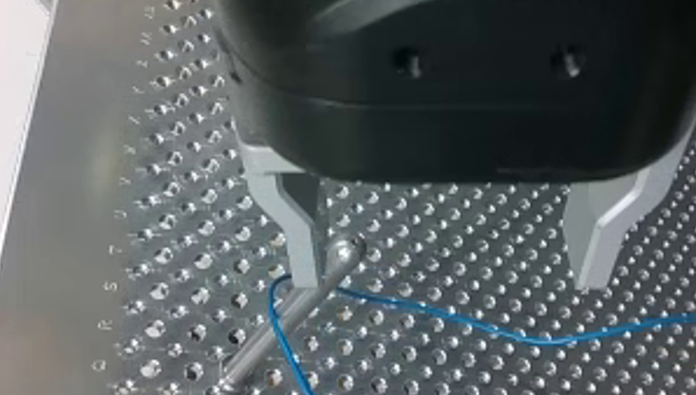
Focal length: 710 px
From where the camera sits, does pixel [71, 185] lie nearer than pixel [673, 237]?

yes

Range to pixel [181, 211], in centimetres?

39.1

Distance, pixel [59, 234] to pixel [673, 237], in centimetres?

43.9

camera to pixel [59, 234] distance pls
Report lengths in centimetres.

36.0

